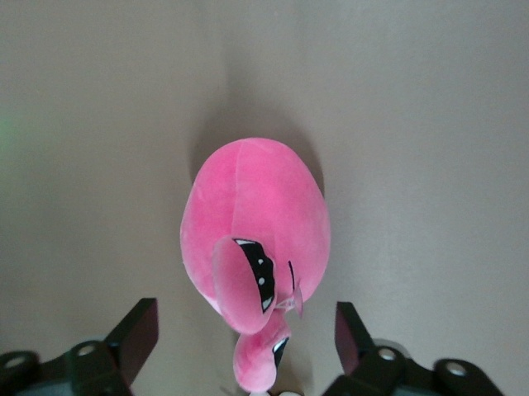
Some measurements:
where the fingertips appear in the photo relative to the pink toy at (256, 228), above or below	below
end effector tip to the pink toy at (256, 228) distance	71 millimeters
